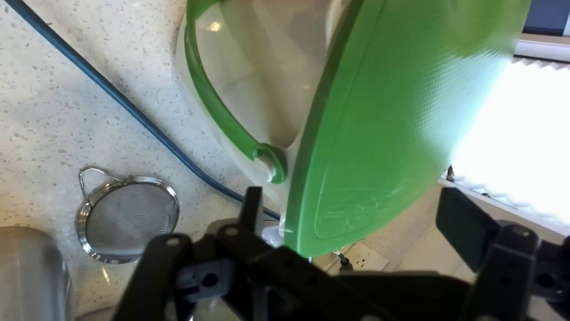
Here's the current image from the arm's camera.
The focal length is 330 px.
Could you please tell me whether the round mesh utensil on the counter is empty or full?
It is empty.

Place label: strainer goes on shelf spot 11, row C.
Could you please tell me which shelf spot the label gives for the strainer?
Spot 11

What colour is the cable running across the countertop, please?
Dark blue

camera to point column 147, row 211 distance pls
No need to be exact.
~34 cm.

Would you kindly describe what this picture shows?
A black gripper is over a pale speckled countertop with a small metal mesh strainer, a dark cable, a shiny metal container and a large green and translucent plastic item with a handle.

Say which is nearer to the lens: point column 2, row 104 or the lid @ column 383, row 125.
The lid @ column 383, row 125.

How much further from the lens than point column 503, row 260 is point column 283, row 125? No need to be exact.
~10 cm.

The lid @ column 383, row 125 to point column 283, row 125, how far? No need to be exact.
~6 cm.

